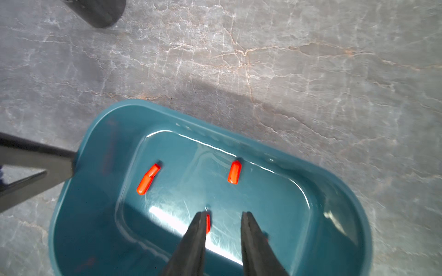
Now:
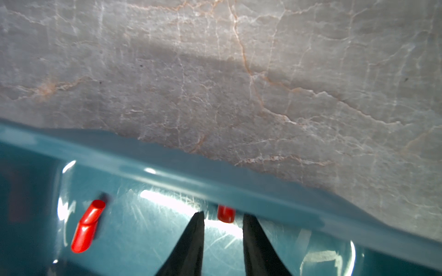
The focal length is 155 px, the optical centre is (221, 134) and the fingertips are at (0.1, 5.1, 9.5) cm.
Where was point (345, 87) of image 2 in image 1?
[304, 116]
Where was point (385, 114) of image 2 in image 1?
[327, 133]
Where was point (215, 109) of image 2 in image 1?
[233, 120]
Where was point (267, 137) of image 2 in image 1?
[260, 139]
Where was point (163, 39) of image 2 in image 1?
[209, 81]
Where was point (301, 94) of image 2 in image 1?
[280, 117]
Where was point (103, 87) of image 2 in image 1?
[172, 101]
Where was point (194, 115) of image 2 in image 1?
[220, 122]
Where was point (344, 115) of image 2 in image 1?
[304, 131]
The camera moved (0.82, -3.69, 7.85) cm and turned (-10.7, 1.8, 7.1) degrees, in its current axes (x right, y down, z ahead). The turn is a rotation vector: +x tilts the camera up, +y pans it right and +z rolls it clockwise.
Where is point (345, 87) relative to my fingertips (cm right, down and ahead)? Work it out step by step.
Same point in image 1: (304, 116)
Lens distortion: small
Corrected for the turn = (304, 116) rotated by (10.7, -1.8, -7.1) degrees = (297, 76)
Disparity in x = 297 - 345 = -48 px
Pixels from centre = 297 - 221 = 76 px
Depth = (focal length · move right - pixels from centre · move ahead) / disparity = (155 · 0.82 - 76 · 7.85) / (-48) = (127.1 - 596.6) / (-48) = -469.5 / (-48) = 9.8 cm
Right of the camera ≈ 7.8 cm
Down from the camera ≈ -2.8 cm
From the fingertips = (right, down, depth) - fingertips = (7.8, -2.8, 9.8) - (0.1, 5.1, 9.5) = (7.7, -7.9, 0.3) cm
Between the fingers? no
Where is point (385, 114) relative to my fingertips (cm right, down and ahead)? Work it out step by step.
Same point in image 1: (327, 133)
Lens distortion: small
Corrected for the turn = (327, 133) rotated by (10.7, -1.8, -7.1) degrees = (320, 91)
Disparity in x = 320 - 385 = -65 px
Pixels from centre = 320 - 221 = 99 px
Depth = (focal length · move right - pixels from centre · move ahead) / disparity = (155 · 0.82 - 99 · 7.85) / (-65) = (127.1 - 777.15) / (-65) = -650.05 / (-65) = 10.0 cm
Right of the camera = (x - centre x) · depth / focal length = (385 - 221) · 10.0 / 155 = 10.6 cm
Down from the camera = (y - centre y) · depth / focal length = (114 - 134) · 10.0 / 155 = -1.3 cm
From the fingertips = (right, down, depth) - fingertips = (10.6, -1.3, 10.0) - (0.1, 5.1, 9.5) = (10.5, -6.4, 0.5) cm
Between the fingers? no
